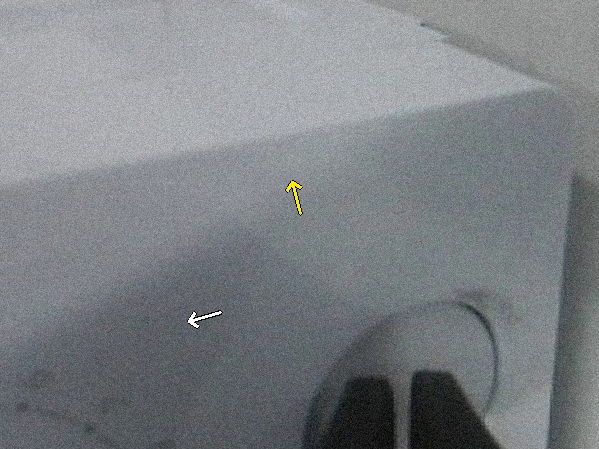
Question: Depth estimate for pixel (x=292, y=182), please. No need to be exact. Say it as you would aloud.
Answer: Ten centimetres

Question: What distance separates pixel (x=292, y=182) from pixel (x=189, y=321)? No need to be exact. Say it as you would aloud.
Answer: Two centimetres

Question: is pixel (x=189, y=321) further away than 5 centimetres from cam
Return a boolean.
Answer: True

